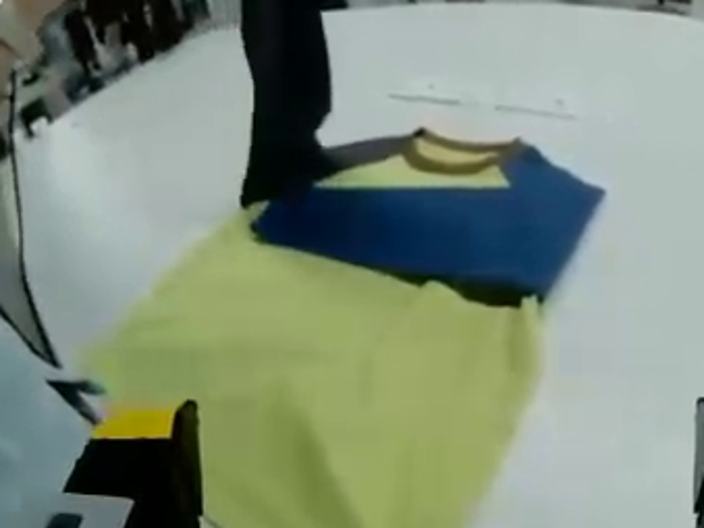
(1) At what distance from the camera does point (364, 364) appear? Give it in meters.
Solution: about 0.298 m
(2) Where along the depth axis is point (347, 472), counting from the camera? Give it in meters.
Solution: about 0.236 m
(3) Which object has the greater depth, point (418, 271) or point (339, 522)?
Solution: point (418, 271)
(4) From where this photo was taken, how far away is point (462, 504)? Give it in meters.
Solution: about 0.210 m
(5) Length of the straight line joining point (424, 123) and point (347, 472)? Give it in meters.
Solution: about 0.433 m
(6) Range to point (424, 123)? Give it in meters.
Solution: about 0.534 m
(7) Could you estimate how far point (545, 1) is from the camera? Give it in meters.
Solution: about 1.876 m
